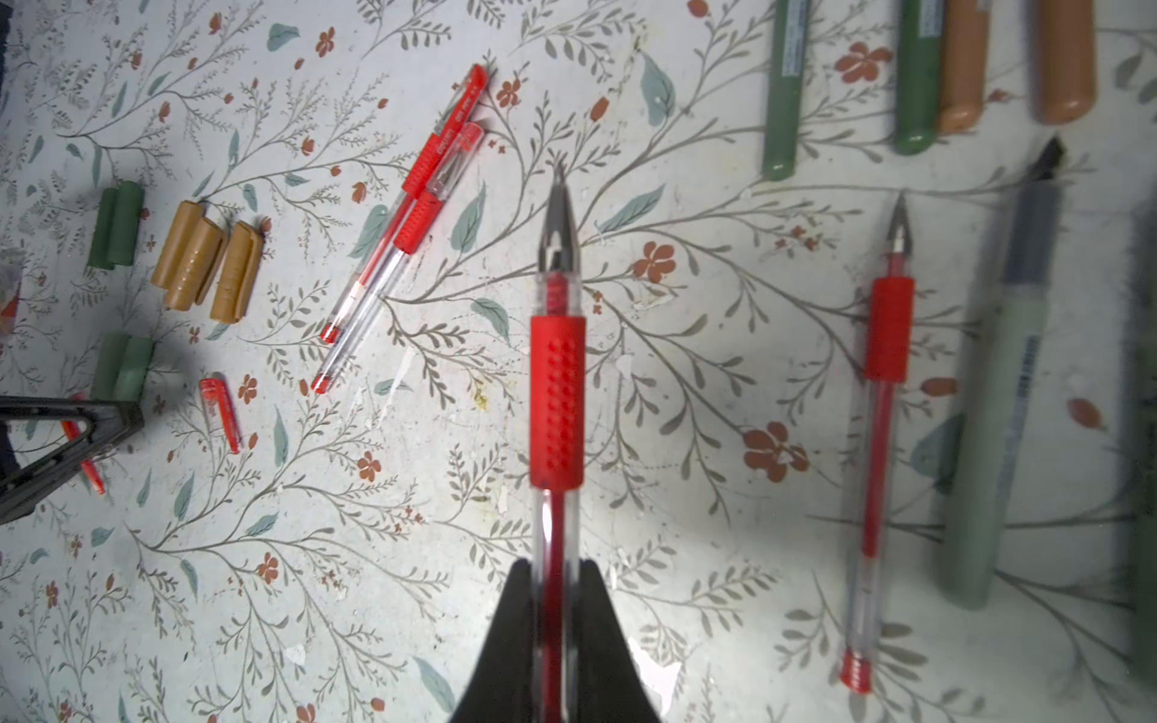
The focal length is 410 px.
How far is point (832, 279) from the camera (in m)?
0.135
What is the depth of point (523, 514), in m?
0.168
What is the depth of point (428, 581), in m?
0.182
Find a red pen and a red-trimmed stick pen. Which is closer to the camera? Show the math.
Red pen: pixel (472, 86), depth ≈ 18.6 cm
Red-trimmed stick pen: pixel (560, 455), depth ≈ 7.3 cm
Comparison: 7.3 < 18.6
Answer: red-trimmed stick pen
